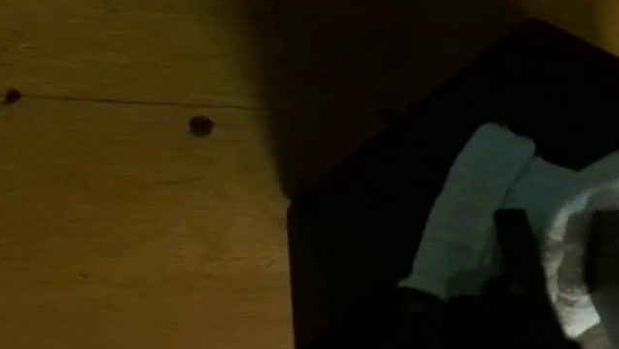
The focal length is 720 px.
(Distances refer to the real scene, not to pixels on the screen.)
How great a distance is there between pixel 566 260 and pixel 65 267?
0.234m

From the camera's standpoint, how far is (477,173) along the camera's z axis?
17.4 cm

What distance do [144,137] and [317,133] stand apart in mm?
70

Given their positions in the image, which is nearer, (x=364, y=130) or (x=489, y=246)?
(x=489, y=246)

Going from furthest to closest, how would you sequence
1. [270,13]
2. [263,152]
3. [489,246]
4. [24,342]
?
[24,342], [263,152], [270,13], [489,246]

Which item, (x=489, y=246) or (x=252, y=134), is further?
(x=252, y=134)

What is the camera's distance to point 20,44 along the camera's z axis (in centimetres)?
29.3

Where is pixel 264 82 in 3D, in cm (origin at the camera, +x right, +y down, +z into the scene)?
(-1.8, -3.8, 30.1)

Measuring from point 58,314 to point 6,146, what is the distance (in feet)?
0.256

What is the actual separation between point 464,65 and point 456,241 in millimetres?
152

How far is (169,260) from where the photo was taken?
32.9 cm

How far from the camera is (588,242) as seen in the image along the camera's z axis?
0.163 m

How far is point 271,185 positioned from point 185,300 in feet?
0.221

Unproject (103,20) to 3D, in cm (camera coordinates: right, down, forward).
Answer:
(-7.7, -5.9, 29.0)

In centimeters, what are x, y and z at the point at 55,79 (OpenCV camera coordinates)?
(-9.7, -3.7, 29.8)

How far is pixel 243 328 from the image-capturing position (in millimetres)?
344

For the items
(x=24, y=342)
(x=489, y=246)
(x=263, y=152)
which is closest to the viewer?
(x=489, y=246)

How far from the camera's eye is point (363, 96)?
30.5 centimetres

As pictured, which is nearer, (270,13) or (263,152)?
(270,13)

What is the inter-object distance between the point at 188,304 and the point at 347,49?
0.447 feet

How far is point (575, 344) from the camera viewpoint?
9.8 centimetres

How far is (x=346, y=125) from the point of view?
310mm

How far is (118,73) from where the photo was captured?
298mm
